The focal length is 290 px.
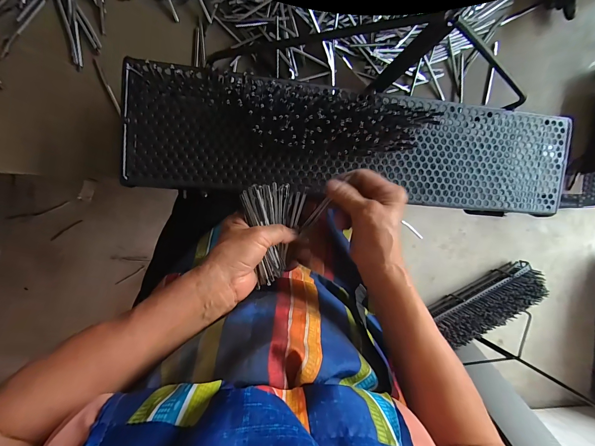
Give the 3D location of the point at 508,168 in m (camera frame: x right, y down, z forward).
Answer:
(0.304, -0.078, 0.421)

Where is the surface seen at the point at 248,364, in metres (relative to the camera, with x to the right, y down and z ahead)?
(-0.042, 0.122, 0.252)

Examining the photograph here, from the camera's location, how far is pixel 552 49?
21.03 inches

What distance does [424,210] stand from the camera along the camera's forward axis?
1.068 metres

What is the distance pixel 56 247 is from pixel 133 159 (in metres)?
0.733

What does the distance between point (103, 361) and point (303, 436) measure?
19.3 cm

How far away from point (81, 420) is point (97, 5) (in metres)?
0.507

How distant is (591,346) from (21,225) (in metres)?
2.169

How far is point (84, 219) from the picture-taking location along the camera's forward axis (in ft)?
2.854

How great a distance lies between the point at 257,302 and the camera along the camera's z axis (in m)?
0.324

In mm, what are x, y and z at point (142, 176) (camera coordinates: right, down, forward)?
(-189, -57, 357)

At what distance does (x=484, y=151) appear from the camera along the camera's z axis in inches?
16.44

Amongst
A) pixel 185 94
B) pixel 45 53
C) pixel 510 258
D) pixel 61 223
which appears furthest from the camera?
pixel 510 258

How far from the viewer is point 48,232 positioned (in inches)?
33.28

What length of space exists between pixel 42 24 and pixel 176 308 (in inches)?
17.42

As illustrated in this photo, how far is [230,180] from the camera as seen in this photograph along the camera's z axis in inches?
14.55

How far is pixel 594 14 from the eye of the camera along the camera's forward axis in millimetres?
525

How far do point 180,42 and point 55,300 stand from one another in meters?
0.844

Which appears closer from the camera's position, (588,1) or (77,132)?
(77,132)

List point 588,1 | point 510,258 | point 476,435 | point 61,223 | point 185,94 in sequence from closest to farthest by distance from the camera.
point 476,435
point 185,94
point 588,1
point 61,223
point 510,258

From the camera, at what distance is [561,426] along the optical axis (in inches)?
42.23

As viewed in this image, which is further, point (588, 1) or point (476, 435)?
point (588, 1)

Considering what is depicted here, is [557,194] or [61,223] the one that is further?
[61,223]
